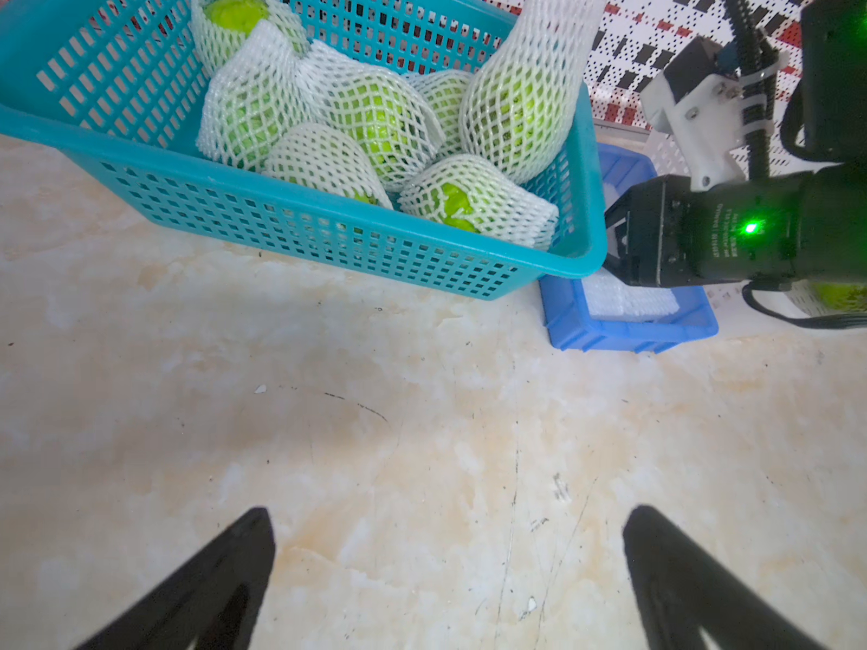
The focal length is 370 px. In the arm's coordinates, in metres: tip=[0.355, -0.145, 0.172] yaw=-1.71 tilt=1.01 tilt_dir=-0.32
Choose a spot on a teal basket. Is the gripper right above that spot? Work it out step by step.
Teal basket: pixel (83, 77)
Where the gripper would land: (379, 537)
Gap right in the image ≈ -0.214 m
Gap up in the image ≈ 0.235 m
Image right, in the arm's axes = (cos(yaw), sin(yaw)) = (cos(-1.71), sin(-1.71)) = (-0.139, -0.990)
Image up, in the arm's axes = (-sin(yaw), cos(yaw)) = (0.990, -0.139)
Move = gap right × image right + gap up × image up = -0.214 × (-0.139, -0.990) + 0.235 × (0.990, -0.139) = (0.262, 0.179) m
Goal = tip + move = (0.355, -0.145) + (0.262, 0.179) = (0.617, 0.034) m
Length of the move = √(0.262² + 0.179²) = 0.317 m
Lined up (within 0.02 m)? 0.317 ≥ 0.02, so no
